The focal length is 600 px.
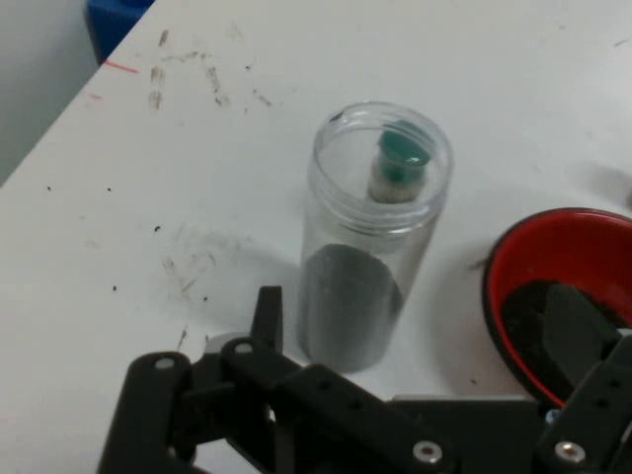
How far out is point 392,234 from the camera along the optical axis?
27.3cm

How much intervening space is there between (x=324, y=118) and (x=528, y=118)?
7.09 inches

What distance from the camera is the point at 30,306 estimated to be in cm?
39.7

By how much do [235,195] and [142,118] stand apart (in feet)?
0.370

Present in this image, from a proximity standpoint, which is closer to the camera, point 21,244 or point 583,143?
point 21,244

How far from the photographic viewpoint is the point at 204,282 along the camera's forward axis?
41.5 cm

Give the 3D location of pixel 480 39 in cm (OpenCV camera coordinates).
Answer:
(15.9, -19.2, 58.6)

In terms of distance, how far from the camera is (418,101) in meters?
0.531

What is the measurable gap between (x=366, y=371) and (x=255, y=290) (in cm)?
9.4

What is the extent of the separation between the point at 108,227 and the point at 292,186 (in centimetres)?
14.1

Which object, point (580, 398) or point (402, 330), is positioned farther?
point (402, 330)

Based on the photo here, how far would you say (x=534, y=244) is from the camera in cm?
39.8

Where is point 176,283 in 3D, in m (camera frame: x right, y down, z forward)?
(-0.097, 0.033, 0.413)

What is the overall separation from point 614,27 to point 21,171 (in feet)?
1.889

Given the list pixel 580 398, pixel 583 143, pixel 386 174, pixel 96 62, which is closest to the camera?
pixel 580 398

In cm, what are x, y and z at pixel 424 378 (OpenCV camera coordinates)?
(6.9, 9.2, 38.4)

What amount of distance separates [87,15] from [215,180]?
38.9cm

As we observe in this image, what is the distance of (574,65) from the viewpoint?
574 millimetres

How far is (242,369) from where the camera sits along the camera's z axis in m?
0.132

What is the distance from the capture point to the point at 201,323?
0.397 m

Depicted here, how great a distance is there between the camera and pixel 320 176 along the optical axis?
0.266 meters

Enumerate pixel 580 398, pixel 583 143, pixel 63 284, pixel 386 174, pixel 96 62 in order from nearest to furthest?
pixel 580 398 < pixel 386 174 < pixel 63 284 < pixel 583 143 < pixel 96 62

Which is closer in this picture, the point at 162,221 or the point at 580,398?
the point at 580,398
